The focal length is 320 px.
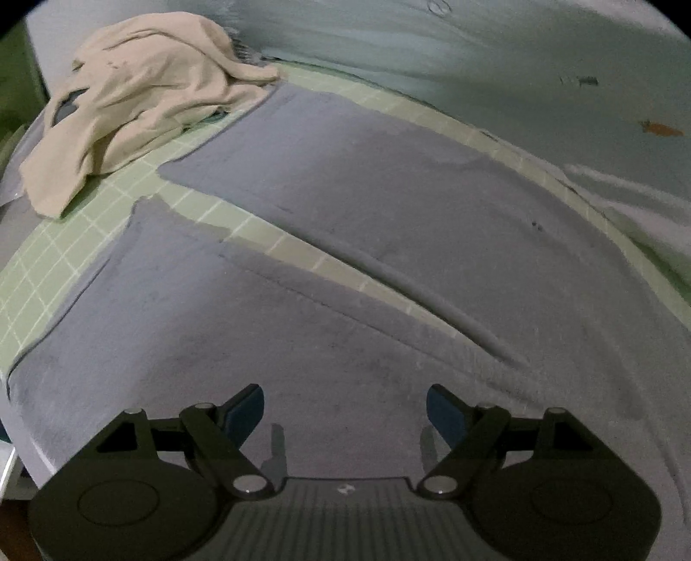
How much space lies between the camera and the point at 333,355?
0.699ft

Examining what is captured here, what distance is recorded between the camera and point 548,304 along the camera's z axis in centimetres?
24.8

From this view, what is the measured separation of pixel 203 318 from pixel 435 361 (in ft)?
0.539

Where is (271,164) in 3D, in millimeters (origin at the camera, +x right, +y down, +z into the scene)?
(-72, -147, 292)

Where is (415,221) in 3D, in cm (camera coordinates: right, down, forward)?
(6.2, -8.0, 27.3)

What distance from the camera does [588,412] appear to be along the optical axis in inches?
7.92

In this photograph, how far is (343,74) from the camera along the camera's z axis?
16.21 inches

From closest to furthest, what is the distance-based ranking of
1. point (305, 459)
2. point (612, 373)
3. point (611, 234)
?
point (305, 459) < point (612, 373) < point (611, 234)

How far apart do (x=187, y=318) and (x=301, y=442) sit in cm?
11.8

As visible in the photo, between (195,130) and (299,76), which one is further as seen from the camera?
(299,76)

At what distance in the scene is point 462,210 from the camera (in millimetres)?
286

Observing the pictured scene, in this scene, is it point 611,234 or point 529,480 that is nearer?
point 529,480

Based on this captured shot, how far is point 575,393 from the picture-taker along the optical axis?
207mm

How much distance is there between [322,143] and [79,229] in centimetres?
27.5

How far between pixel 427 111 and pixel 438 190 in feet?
0.576

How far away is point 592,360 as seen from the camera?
219 millimetres

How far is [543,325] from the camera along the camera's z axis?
23.4cm

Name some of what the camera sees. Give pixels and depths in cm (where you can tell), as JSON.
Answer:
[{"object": "green grid-lined mat", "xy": [65, 255]}, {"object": "grey garment", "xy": [346, 242], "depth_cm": 25.5}]
